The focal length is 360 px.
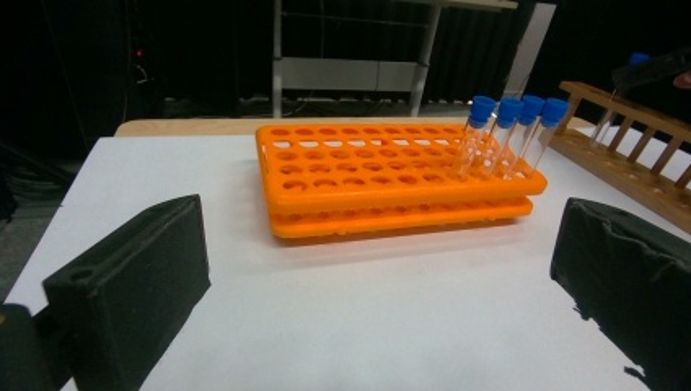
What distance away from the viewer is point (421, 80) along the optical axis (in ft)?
6.115

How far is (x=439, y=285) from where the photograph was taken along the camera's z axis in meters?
0.258

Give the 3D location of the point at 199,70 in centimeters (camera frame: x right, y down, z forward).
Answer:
(-70.7, -60.9, 170.7)

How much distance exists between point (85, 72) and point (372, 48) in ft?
4.804

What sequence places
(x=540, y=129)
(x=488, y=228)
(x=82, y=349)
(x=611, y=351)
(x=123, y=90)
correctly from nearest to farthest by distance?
1. (x=82, y=349)
2. (x=611, y=351)
3. (x=540, y=129)
4. (x=488, y=228)
5. (x=123, y=90)

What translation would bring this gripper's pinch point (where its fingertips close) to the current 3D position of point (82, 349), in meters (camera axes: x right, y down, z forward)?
(-0.052, 0.017, -0.057)

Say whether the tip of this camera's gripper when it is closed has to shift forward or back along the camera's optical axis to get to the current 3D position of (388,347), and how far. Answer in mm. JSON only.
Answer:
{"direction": "forward", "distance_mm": 98}

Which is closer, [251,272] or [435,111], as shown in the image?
[251,272]

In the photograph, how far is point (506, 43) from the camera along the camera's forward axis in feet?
8.136

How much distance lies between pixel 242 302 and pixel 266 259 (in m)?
0.040

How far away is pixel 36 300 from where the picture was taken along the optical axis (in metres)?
0.211

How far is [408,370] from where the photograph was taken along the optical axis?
201mm

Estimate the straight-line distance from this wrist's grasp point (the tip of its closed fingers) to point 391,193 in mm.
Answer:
158

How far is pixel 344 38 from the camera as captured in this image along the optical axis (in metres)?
1.986

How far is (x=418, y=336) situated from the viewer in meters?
0.220

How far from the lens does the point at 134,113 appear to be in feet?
4.411

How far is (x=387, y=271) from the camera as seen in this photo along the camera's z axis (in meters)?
0.264

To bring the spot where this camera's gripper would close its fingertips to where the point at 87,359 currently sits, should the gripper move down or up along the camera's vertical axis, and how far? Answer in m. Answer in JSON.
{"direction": "down", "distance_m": 0.019}

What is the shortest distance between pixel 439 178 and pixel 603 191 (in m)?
0.251

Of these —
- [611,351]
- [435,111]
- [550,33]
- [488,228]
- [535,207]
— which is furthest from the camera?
[435,111]

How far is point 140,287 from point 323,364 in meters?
0.159

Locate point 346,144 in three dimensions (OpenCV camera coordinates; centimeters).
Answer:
(0.1, -4.8, 32.6)

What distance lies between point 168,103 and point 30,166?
0.956 m

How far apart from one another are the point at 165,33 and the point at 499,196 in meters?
1.952

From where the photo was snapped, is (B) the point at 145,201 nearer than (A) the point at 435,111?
Yes

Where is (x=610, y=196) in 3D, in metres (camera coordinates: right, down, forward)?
(0.303, 0.000, 0.402)

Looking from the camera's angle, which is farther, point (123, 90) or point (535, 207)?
point (123, 90)
